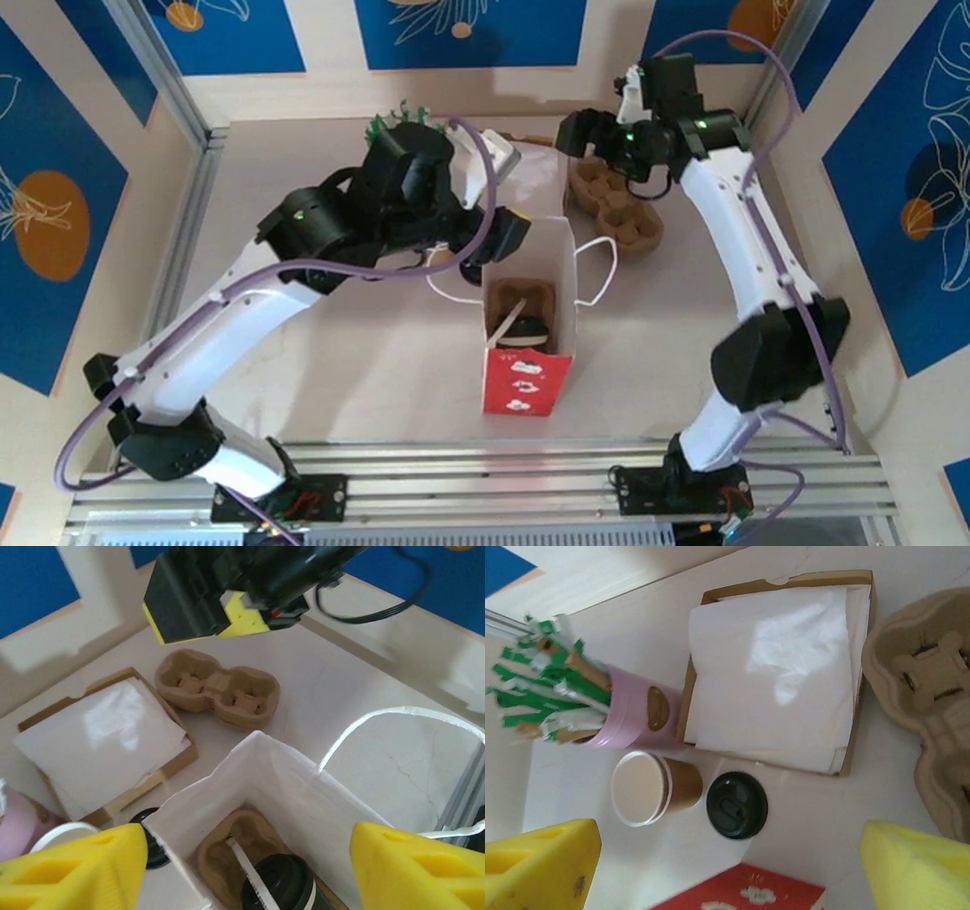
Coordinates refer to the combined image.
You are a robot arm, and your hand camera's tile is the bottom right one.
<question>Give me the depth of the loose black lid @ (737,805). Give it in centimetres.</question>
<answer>Approx. 37.4 centimetres.</answer>
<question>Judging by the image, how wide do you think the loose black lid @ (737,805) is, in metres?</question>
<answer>Approx. 0.084 metres.</answer>
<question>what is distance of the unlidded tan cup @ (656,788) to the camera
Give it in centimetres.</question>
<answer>Approx. 34.1 centimetres.</answer>
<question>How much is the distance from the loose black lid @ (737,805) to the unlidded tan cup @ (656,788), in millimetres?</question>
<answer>Approx. 103 millimetres.</answer>
